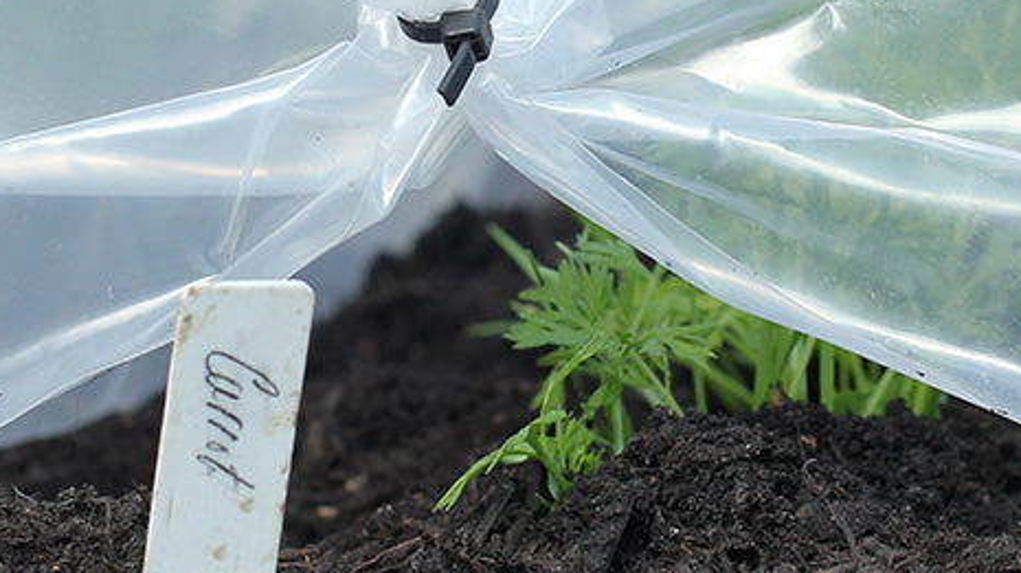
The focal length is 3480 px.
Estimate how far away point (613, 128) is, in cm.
73.4
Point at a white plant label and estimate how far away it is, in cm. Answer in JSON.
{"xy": [222, 466], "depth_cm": 69.6}
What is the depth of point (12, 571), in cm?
77.1
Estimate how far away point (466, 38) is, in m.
0.720
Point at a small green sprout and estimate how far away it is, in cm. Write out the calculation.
Location: (657, 361)
Edge pixels: (481, 328), (936, 389)
Apparent size = √((936 − 481)² + (389 − 328)²) = 459 px
True size ≈ 10.7 cm
Distance from the camera = focal length × true size / apparent size = 3480 × 10.7 / 459 = 81.1 cm
